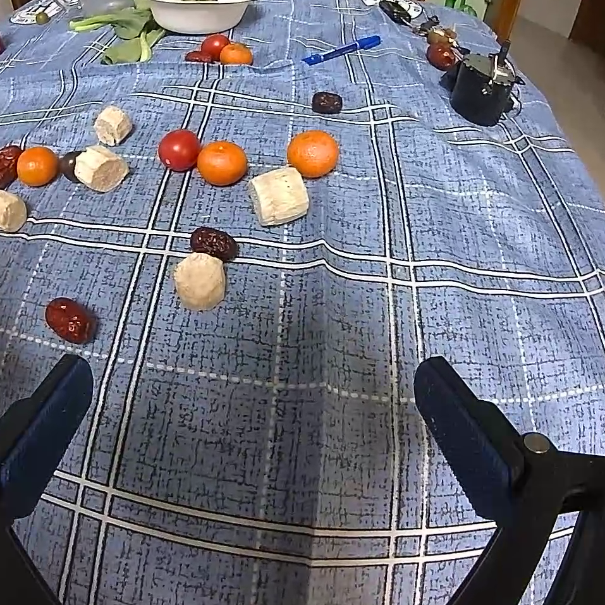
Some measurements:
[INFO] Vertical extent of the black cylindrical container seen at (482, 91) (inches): 2
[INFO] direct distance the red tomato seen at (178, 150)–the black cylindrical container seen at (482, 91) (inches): 11
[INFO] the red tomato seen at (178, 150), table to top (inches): 1
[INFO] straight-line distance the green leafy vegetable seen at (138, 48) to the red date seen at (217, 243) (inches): 12
